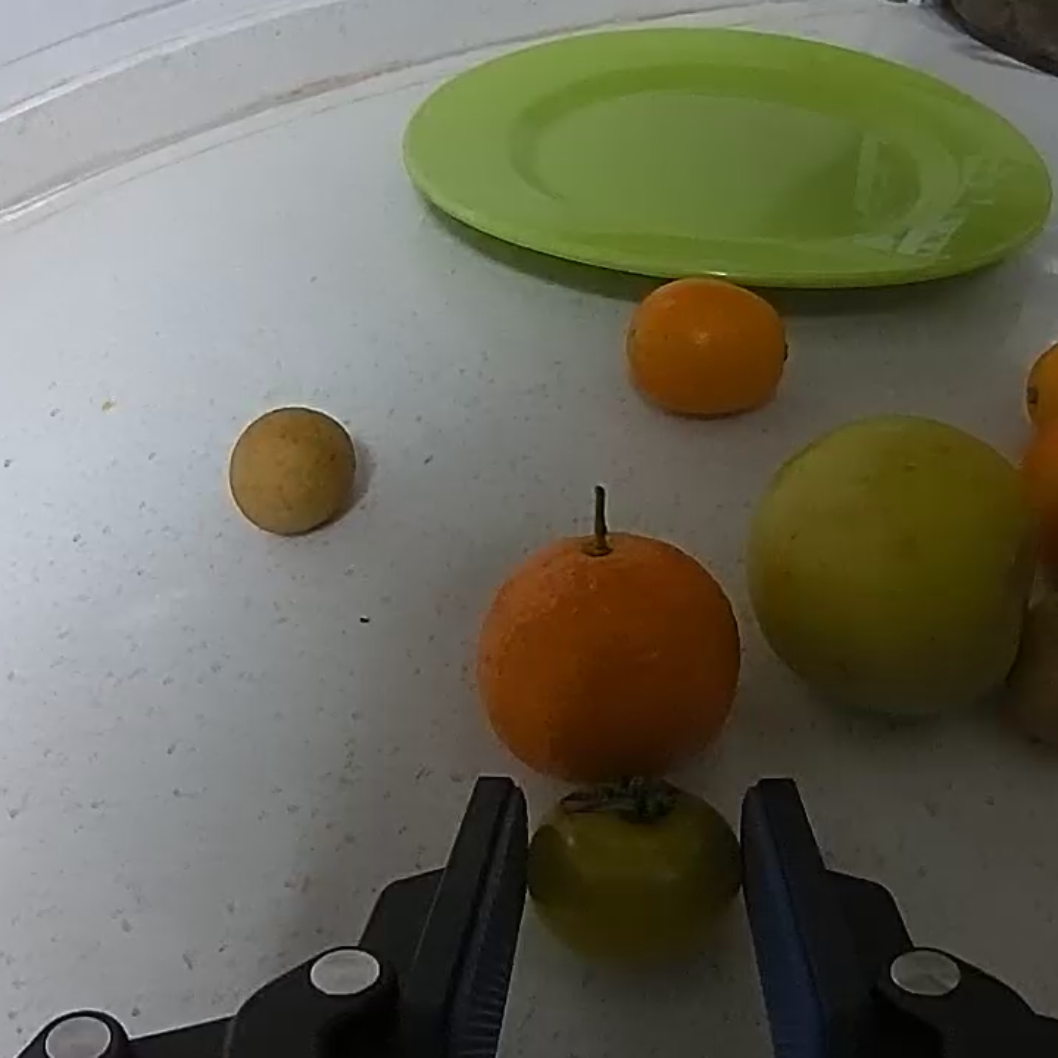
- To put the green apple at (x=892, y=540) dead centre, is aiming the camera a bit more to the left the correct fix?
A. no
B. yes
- A
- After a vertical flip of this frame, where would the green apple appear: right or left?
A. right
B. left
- A
